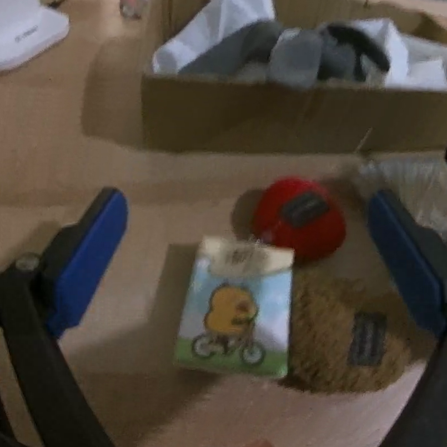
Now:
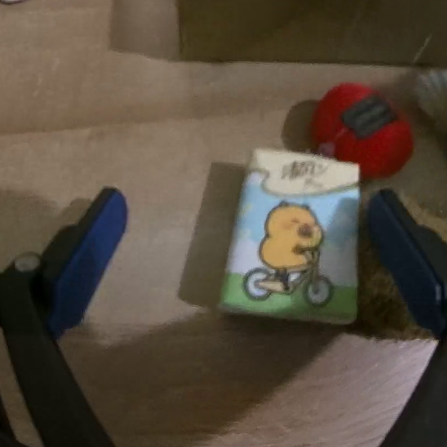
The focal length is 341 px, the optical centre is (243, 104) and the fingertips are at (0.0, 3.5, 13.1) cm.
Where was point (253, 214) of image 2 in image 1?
[201, 291]
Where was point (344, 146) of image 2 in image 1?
[282, 234]
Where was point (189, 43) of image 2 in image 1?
[151, 136]
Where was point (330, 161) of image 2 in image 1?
[269, 247]
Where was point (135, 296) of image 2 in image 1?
[106, 349]
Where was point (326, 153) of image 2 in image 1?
[266, 240]
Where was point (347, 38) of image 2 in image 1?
[293, 133]
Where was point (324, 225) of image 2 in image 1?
[259, 302]
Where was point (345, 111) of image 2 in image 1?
[284, 205]
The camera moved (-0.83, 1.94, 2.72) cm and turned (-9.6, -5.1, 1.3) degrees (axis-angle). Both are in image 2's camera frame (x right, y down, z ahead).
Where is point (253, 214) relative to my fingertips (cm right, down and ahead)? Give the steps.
In image 1: (201, 291)
Lens distortion: too large to triangulate
Estimated depth ≈ 11.5 cm
Right of the camera = (x - centre x) × depth / focal length = (253 - 243) × 11.5 / 341 = 0.3 cm
Down from the camera = (y - centre y) × depth / focal length = (214 - 104) × 11.5 / 341 = 3.7 cm
From the fingertips = (right, down, depth) - fingertips = (0.3, 3.7, 11.5) - (0.0, 3.5, 13.1) = (0.3, 0.2, -1.6) cm
Would closing now pinch that exact spot? yes
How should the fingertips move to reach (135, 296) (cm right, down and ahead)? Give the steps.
In image 1: (106, 349)
Lens distortion: too large to triangulate
Estimated depth ≈ 11.3 cm
Right of the camera ≈ -4.2 cm
Down from the camera ≈ 7.5 cm
From the fingertips = (right, down, depth) - fingertips = (-4.2, 7.5, 11.3) - (0.0, 3.5, 13.1) = (-4.2, 4.0, -1.8) cm
Would closing now pinch that exact spot? no
